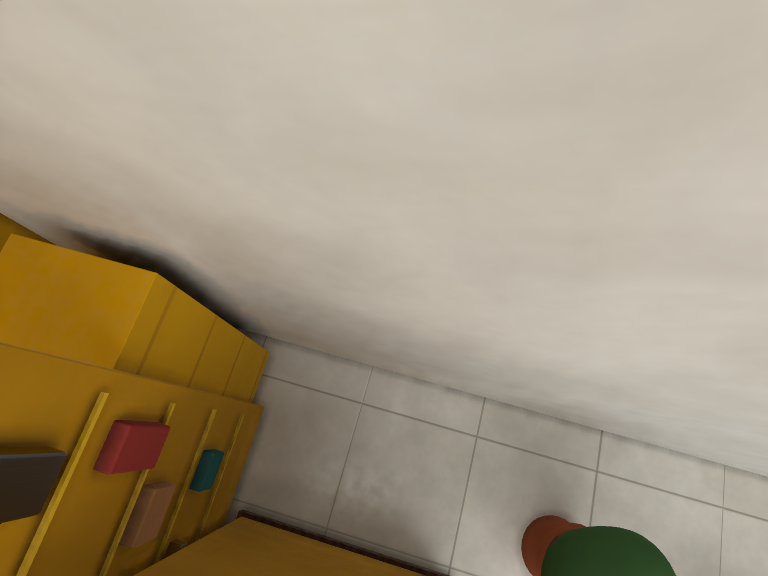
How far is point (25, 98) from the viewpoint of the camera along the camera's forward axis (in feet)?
2.252

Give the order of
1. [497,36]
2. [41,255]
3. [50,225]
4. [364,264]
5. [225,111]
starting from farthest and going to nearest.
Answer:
[50,225]
[41,255]
[364,264]
[225,111]
[497,36]

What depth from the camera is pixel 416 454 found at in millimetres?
2267

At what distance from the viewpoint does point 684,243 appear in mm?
566

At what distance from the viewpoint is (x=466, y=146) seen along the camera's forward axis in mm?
507

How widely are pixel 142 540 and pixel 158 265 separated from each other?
32.92 inches

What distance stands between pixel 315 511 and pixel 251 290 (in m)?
1.275

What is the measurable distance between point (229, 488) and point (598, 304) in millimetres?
1932

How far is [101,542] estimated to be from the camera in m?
1.188

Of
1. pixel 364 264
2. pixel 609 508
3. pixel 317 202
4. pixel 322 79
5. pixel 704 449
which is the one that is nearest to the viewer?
pixel 322 79

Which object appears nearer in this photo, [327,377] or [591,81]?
[591,81]

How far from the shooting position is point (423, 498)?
7.233ft

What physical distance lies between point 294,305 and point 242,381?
787mm

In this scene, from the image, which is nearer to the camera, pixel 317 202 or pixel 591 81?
pixel 591 81

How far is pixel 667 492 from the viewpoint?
86.75 inches

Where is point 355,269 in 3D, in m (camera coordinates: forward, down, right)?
(1.009, -0.041, -0.063)

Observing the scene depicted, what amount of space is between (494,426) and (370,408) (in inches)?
24.99

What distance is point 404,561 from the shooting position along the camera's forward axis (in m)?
2.110

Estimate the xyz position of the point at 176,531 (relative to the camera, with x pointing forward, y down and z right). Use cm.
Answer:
(164.7, 88.1, -75.0)

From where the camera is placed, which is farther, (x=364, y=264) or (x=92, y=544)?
(x=92, y=544)

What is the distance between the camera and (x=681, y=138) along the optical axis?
413mm

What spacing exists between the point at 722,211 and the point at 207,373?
1.661m

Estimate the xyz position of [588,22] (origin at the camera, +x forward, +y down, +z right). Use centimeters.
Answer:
(33.5, -19.6, 15.1)
